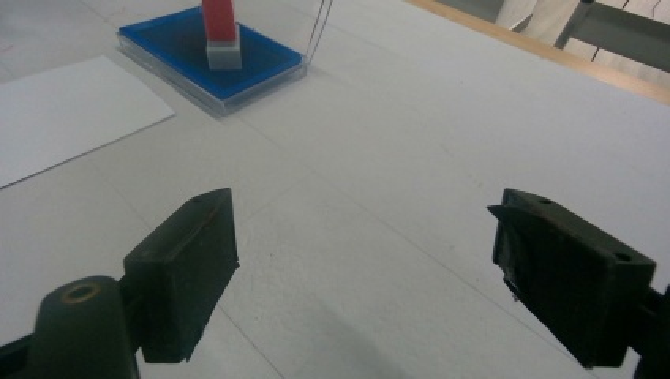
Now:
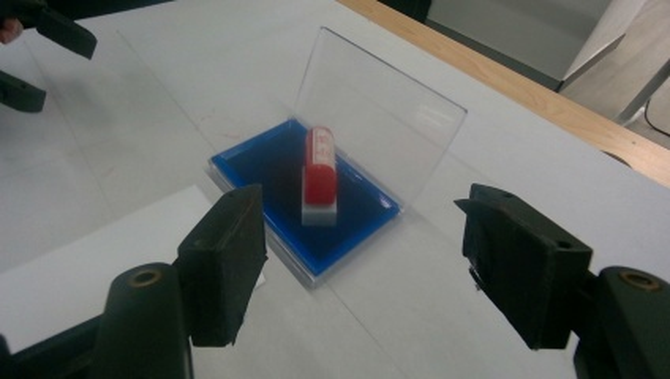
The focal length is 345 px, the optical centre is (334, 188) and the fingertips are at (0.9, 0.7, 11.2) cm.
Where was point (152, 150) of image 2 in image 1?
[57, 34]
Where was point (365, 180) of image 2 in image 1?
[271, 42]
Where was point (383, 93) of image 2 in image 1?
out of view
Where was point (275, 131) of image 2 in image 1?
[186, 14]
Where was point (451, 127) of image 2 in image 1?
out of view
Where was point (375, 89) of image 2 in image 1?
out of view
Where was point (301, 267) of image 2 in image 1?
[207, 95]
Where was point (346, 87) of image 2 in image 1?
out of view
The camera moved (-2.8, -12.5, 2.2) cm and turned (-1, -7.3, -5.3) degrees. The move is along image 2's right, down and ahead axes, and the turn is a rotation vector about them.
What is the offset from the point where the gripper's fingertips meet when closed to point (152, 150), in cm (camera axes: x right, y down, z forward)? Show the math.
Same point in image 1: (57, 34)
Lens distortion: small
With the camera's turn undone = (57, 34) rotated by (1, 7.3, 5.3) degrees = (135, 19)
Parallax in y = 19 - 150 = -131 px
Pixels from centre = 19 - 188 = -169 px
Depth = (focal length × move down - pixels from centre × move ahead) / parallax = (345 × (-12.5) - (-169) × 2.2) / (-131) = (-4312.5 - (-371.8)) / (-131) = -3940.7 / (-131) = 30.1 cm
Right of the camera = (x - centre x) × depth / focal length = (152 - 334) × 30.1 / 345 = -15.9 cm
Down from the camera = (y - centre y) × depth / focal length = (150 - 188) × 30.1 / 345 = -3.3 cm
Offset = (right, down, depth) - fingertips = (-15.9, -3.3, 30.1) - (0.9, 0.7, 11.2) = (-16.8, -4.0, 18.9) cm
Between the fingers? no
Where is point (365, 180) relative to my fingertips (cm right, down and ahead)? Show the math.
Same point in image 1: (271, 42)
Lens distortion: small
With the camera's turn undone = (271, 42) rotated by (1, 7.3, 5.3) degrees = (329, 34)
Parallax in y = 34 - 180 = -146 px
Pixels from centre = 34 - 188 = -154 px
Depth = (focal length × move down - pixels from centre × move ahead) / parallax = (345 × (-12.5) - (-154) × 2.2) / (-146) = (-4312.5 - (-338.8)) / (-146) = -3973.7 / (-146) = 27.2 cm
Right of the camera = (x - centre x) × depth / focal length = (365 - 334) × 27.2 / 345 = 2.4 cm
Down from the camera = (y - centre y) × depth / focal length = (180 - 188) × 27.2 / 345 = -0.6 cm
Offset = (right, down, depth) - fingertips = (2.4, -0.6, 27.2) - (0.9, 0.7, 11.2) = (1.5, -1.3, 16.0) cm
Between the fingers? no
